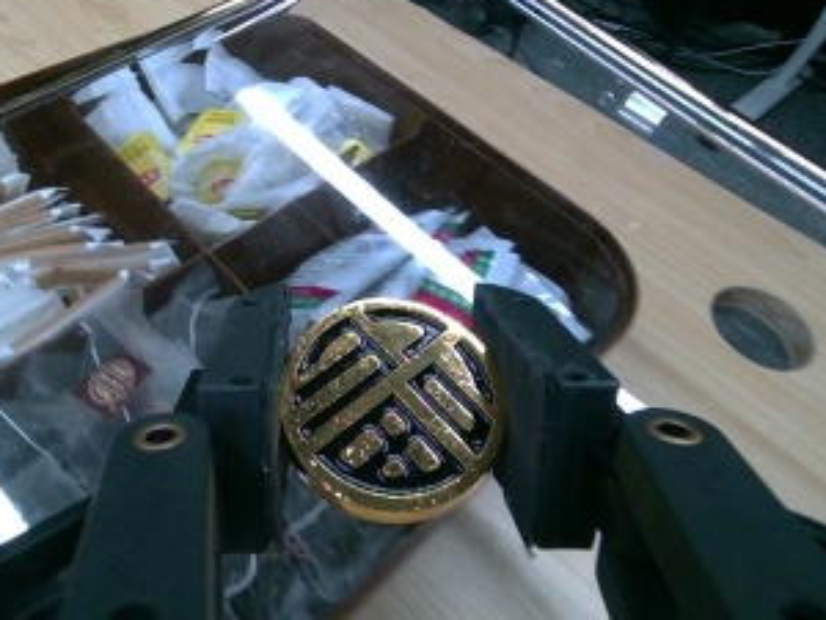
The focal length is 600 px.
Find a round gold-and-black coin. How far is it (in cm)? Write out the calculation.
Position in the image: (392, 411)
Endpoints: (390, 301), (390, 522)
Span in pixels = 522 - 301 = 221 px
True span ≈ 3.4 cm
Depth = focal length · true span / span in pixels = 600 · 3.4 / 221 = 9.2 cm
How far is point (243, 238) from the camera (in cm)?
23.8
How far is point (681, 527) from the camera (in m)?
0.053
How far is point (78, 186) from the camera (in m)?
0.288
